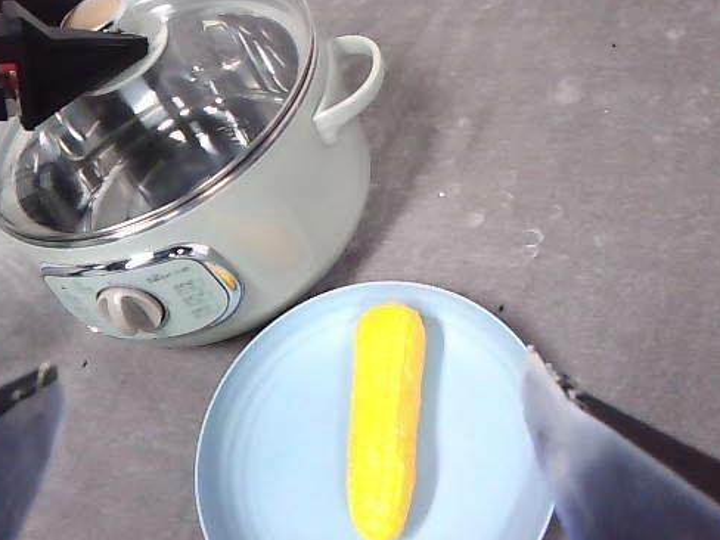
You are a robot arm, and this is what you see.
**If a tool sweeps the lid leftward in the camera image, does the lid get closer to the corn?
a) yes
b) no**
b

**Pushing the lid leftward: does that bring it nearer the image centre?
a) no
b) yes**
a

**Is nudging the corn to the left in the camera frame the way to close the gap between it and the gripper?
a) yes
b) no**
a

